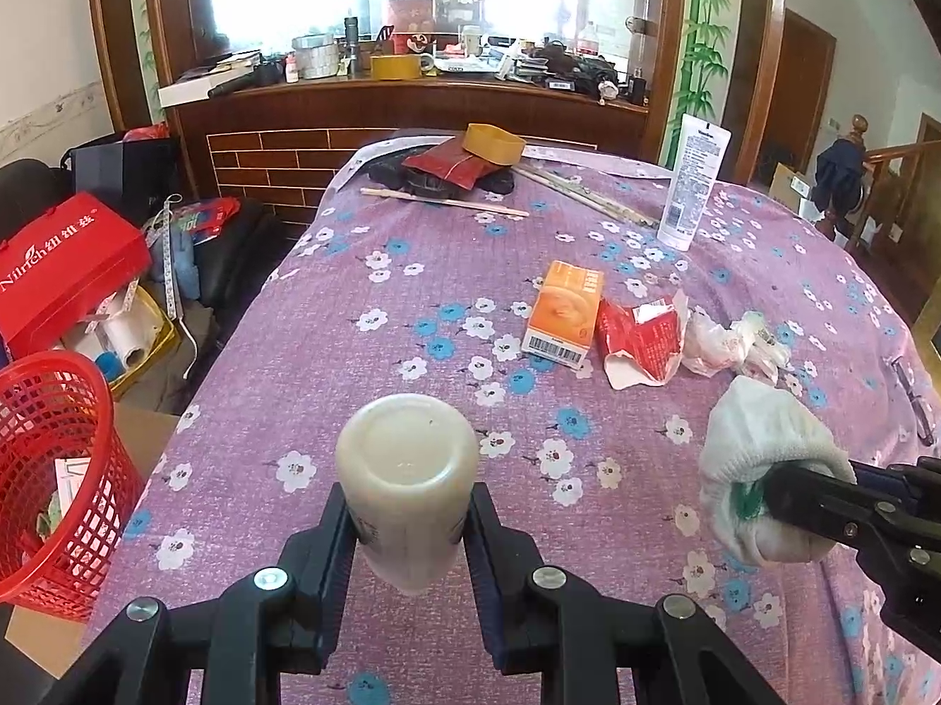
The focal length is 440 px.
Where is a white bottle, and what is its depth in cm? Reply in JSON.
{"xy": [406, 456], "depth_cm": 8.5}
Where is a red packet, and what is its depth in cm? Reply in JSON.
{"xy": [642, 341], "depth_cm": 29.6}
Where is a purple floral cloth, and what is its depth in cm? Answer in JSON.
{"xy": [391, 296], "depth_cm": 34.9}
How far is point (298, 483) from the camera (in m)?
0.23
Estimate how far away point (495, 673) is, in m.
0.16
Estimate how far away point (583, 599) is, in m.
0.07
